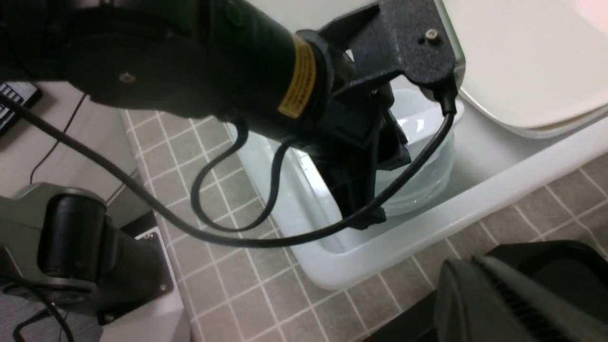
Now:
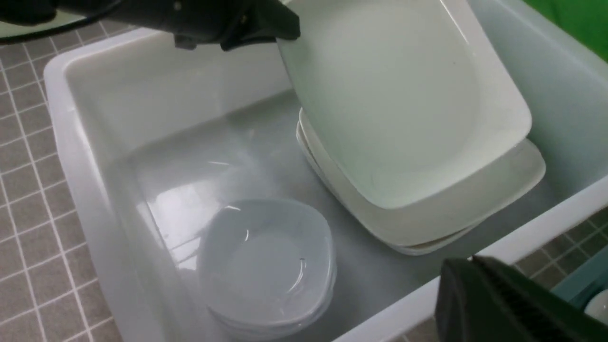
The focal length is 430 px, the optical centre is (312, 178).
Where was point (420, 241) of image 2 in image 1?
[545, 121]
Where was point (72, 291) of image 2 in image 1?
[215, 181]
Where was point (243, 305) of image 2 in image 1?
hidden
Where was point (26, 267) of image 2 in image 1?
[177, 163]
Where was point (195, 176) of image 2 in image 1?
hidden
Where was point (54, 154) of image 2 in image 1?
hidden
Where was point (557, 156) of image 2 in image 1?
out of view
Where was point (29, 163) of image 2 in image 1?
hidden
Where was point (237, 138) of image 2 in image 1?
hidden
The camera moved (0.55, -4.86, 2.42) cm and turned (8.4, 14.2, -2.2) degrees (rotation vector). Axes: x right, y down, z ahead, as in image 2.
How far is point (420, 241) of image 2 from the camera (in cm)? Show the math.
In image 1: (545, 121)
Lens distortion: small
With the camera's turn undone = (545, 121) rotated by (-8.4, -14.2, 2.2) degrees = (421, 193)
Shift in y = 193 - 241 = -48 px
Pixels from centre = 193 - 178 = 15 px
Depth = (focal length * move down - pixels from centre * move ahead) / shift = (430 * (-4.86) - 15 * 2.42) / (-48) = (-2089.8 - 36.3) / (-48) = -2126.1 / (-48) = 44.3 cm
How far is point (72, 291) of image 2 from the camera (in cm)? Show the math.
In image 1: (215, 181)
Lens distortion: small
With the camera's turn undone = (215, 181) rotated by (-8.4, -14.2, 2.2) degrees = (90, 242)
Shift in y = 242 - 291 = -49 px
Pixels from centre = 242 - 178 = 64 px
Depth = (focal length * move down - pixels from centre * move ahead) / shift = (430 * (-4.86) - 64 * 2.42) / (-49) = (-2089.8 - 154.88) / (-49) = -2244.68 / (-49) = 45.8 cm
